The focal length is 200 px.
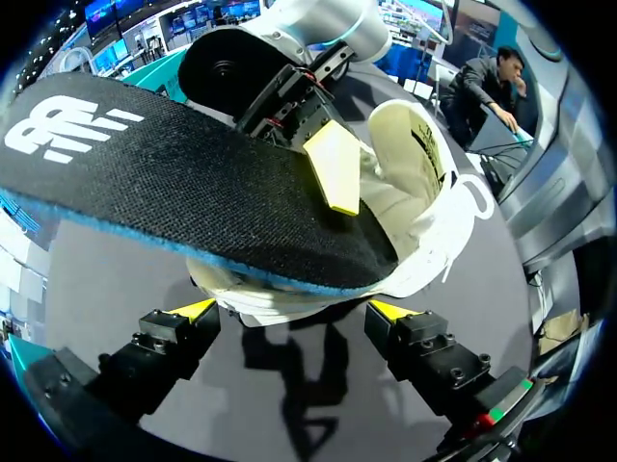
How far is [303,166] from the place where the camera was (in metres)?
0.089

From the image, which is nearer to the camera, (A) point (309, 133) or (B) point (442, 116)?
(A) point (309, 133)

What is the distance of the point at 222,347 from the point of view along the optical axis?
16.2 cm

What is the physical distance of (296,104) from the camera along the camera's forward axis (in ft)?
0.358

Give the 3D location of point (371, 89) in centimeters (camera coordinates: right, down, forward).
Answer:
(17.6, -35.9, 40.5)

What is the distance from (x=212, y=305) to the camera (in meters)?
0.103

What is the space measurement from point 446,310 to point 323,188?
209mm

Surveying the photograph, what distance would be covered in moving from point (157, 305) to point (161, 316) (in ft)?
0.527

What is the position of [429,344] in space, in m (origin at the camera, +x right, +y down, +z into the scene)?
(0.051, 0.045, 0.060)

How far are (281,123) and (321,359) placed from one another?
19.6 centimetres

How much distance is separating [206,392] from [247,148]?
0.710ft

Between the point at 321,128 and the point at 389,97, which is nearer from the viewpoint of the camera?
the point at 321,128

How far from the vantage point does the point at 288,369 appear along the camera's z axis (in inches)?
6.12

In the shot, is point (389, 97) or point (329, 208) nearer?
point (329, 208)

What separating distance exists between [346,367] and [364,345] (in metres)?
0.028

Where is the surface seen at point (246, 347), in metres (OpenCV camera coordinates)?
(-0.052, 0.110, 0.164)

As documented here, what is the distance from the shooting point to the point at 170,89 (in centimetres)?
29.9

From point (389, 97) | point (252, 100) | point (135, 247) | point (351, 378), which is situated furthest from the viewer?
point (389, 97)

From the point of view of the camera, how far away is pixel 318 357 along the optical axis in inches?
6.33

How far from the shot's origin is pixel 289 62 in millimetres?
110

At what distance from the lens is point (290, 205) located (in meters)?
0.069

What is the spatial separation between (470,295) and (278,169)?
26.3 centimetres

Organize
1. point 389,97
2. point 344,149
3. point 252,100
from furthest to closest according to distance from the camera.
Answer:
point 389,97, point 252,100, point 344,149
